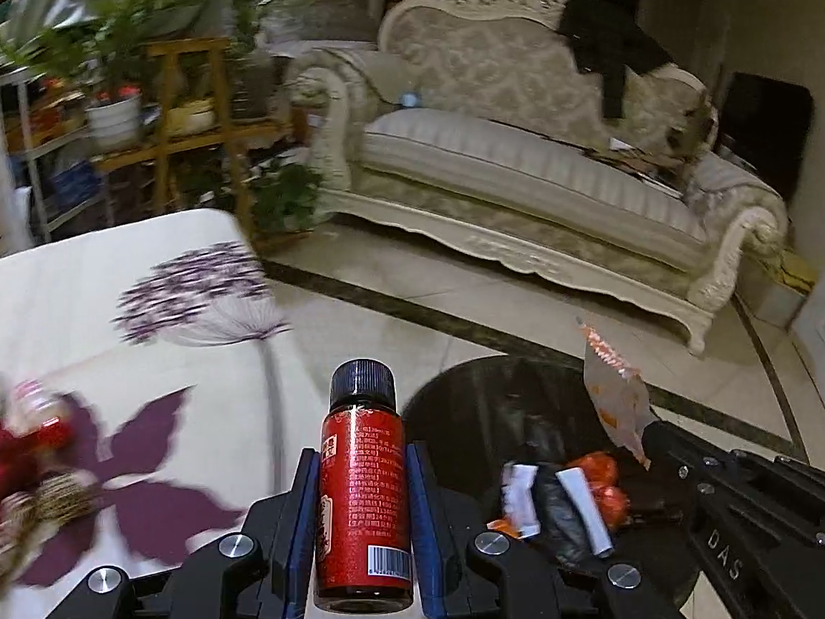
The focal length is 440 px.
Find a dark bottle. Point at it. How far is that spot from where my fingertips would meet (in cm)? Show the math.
Where the fingertips would meet: pixel (361, 468), depth ≈ 13.1 cm
Dark bottle: pixel (362, 542), depth ≈ 9.1 cm
Forward = object depth - fingertip depth = 9.1 - 13.1 = -4.0 cm
Right of the fingertips ≈ 0.0 cm
Down from the fingertips ≈ 0.7 cm
Total distance = sqrt(forward^2 + right^2 + down^2) = sqrt((-4.0)^2 + 0.0^2 + 0.7^2) = 4.1 cm
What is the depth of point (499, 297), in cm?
143.9
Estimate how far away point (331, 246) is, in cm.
157.6
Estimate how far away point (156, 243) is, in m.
0.332
